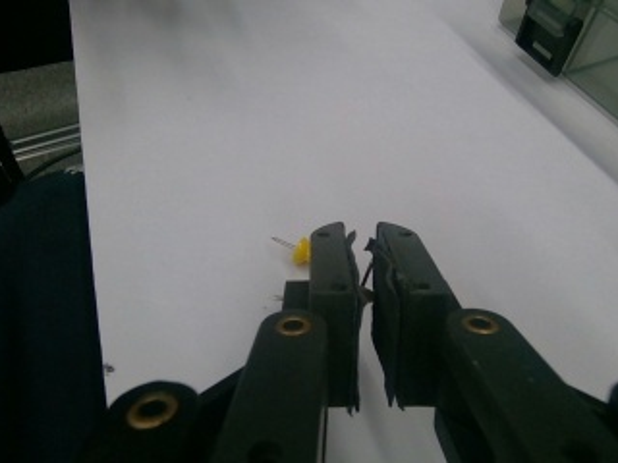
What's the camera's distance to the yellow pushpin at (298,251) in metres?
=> 0.13
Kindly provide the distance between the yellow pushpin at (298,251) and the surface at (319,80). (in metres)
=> 0.10
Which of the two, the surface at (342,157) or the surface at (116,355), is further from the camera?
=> surface at (342,157)
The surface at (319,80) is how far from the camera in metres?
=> 0.19
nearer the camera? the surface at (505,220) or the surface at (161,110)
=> surface at (505,220)
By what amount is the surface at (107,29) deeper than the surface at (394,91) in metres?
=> 0.04
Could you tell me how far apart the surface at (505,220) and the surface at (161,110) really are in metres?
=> 0.15
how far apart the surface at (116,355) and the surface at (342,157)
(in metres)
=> 0.10
